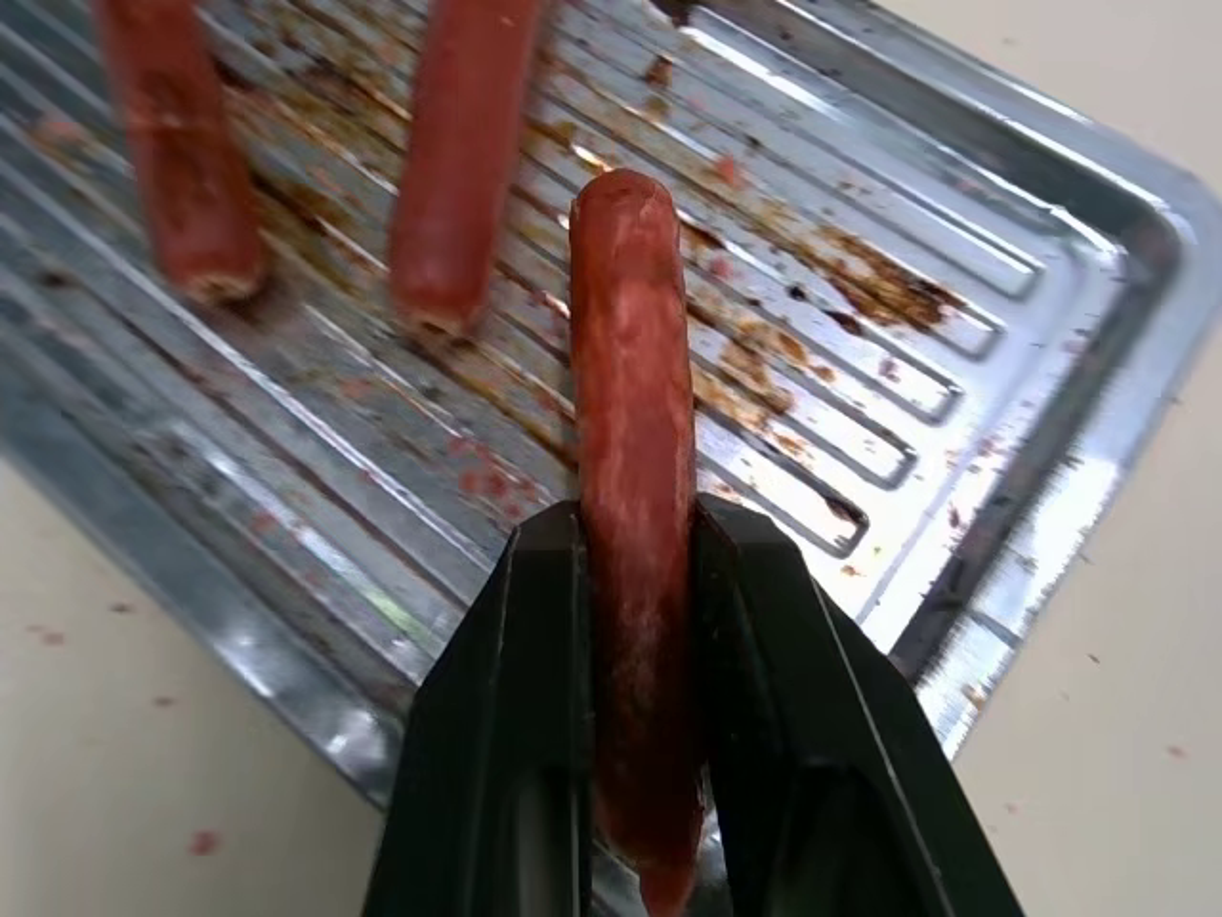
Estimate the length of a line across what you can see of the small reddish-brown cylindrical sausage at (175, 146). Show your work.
Physical size ≈ 1.5 cm
Opposite edges: (133, 158), (229, 133)
Size in the image = √((229 - 133)² + (158 - 133)²) = 99 px
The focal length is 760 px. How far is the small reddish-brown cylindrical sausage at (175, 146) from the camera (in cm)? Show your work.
Depth = focal length × physical size / size in the image = 760 × 1.5 / 99 = 11.5 cm
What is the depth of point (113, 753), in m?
0.110
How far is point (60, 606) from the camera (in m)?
0.116
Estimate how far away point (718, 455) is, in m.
0.120
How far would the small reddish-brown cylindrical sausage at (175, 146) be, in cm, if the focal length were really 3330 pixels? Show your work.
Depth = focal length × physical size / size in the image = 3330 × 1.5 / 99 = 50.5 cm
